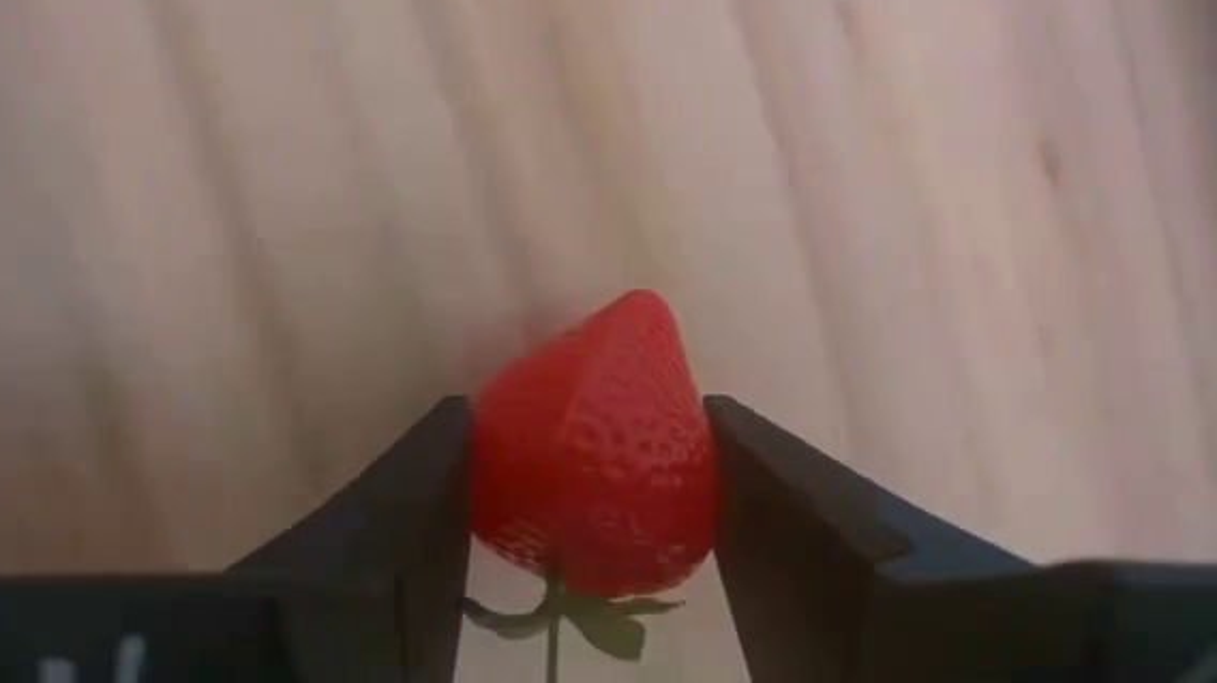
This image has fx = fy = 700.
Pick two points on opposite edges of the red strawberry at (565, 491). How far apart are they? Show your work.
Real size ≈ 3.5 cm
Edges: (480, 536), (706, 419)
Size in the image = √((706 - 480)² + (536 - 419)²) = 254 px
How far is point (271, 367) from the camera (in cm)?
10.3
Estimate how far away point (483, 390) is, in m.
0.104
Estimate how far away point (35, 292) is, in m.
0.095
